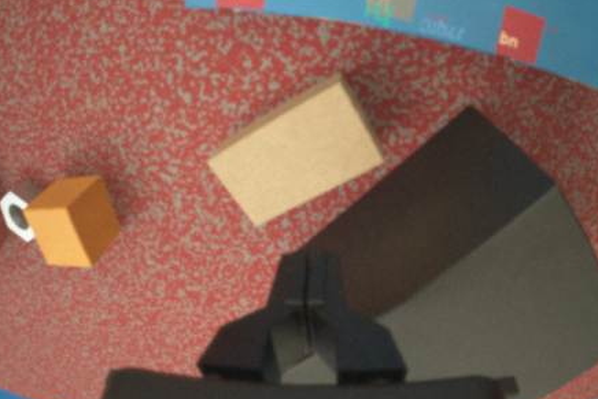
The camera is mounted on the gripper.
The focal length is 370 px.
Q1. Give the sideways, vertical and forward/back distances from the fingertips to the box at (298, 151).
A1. left by 0.3 inches, then up by 0.9 inches, then forward by 1.8 inches

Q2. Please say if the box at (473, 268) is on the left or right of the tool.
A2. right

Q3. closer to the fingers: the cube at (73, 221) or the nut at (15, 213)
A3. the cube

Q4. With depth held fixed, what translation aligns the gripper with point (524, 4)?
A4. right by 3.1 inches, then up by 3.3 inches

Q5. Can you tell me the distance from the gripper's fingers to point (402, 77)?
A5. 3.7 inches

